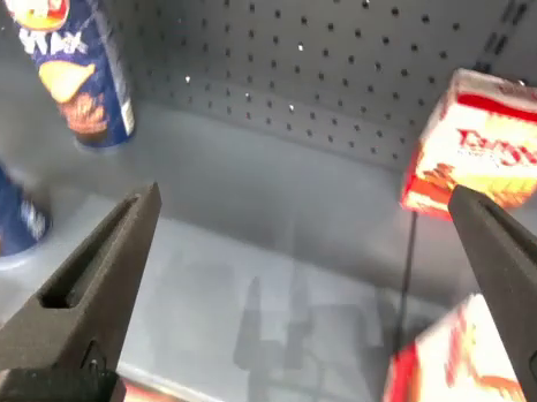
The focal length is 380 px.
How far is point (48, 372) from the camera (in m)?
0.06
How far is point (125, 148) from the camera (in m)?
0.44
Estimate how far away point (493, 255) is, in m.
0.10
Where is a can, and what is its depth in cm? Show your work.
Pixel: (66, 33)
Edge pixels: (42, 80), (117, 50)
Apparent size = sqrt((117 - 42)**2 + (80 - 50)**2) = 81 px
Real size ~ 7.6 cm
Depth = focal length * real size / apparent size = 380 * 7.6 / 81 = 35.7 cm
